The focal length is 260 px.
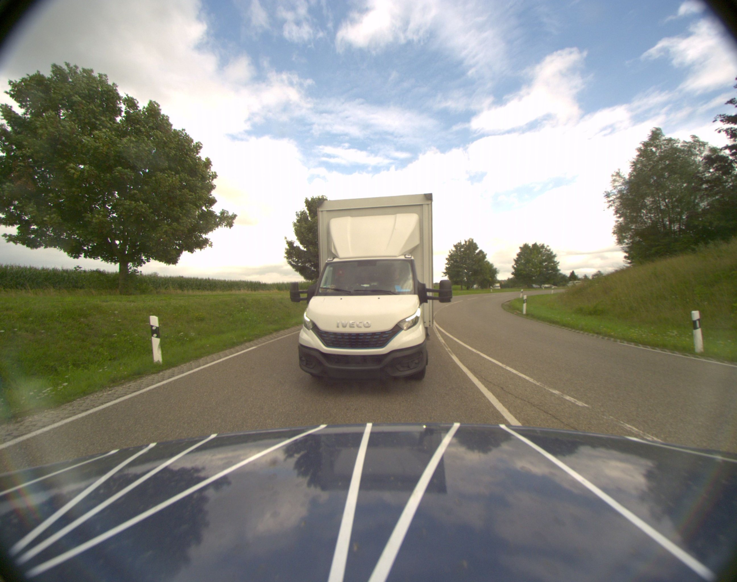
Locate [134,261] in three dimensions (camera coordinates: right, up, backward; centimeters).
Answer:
(-1235, 172, -1355)

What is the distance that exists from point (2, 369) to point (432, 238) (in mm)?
8476

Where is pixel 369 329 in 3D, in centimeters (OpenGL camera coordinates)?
(-1, -52, -375)

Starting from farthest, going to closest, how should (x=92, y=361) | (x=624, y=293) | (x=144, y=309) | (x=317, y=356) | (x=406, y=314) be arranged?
(x=624, y=293) → (x=144, y=309) → (x=92, y=361) → (x=406, y=314) → (x=317, y=356)

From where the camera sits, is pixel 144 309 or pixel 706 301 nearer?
pixel 144 309

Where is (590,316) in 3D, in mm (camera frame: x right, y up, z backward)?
(11833, -1211, -13852)

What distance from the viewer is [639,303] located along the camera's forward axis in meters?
12.3

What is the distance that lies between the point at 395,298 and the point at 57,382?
669 cm

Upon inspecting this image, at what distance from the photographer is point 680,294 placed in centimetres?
1125

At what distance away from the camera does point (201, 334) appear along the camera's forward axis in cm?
872

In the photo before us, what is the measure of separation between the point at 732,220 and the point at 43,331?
34.3 metres

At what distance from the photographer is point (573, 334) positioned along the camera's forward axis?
9693 mm

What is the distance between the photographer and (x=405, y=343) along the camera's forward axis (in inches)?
147

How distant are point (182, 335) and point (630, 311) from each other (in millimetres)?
18749

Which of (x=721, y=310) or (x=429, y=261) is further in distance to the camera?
(x=721, y=310)

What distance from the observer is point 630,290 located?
14390mm

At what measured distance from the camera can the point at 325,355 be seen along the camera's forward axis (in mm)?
3625

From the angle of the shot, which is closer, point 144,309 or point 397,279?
point 397,279

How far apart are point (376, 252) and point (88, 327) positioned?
302 inches

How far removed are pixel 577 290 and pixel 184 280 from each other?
36765 millimetres

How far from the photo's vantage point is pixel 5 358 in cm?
500

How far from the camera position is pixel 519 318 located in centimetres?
1377

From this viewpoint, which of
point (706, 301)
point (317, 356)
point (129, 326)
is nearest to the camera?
point (317, 356)
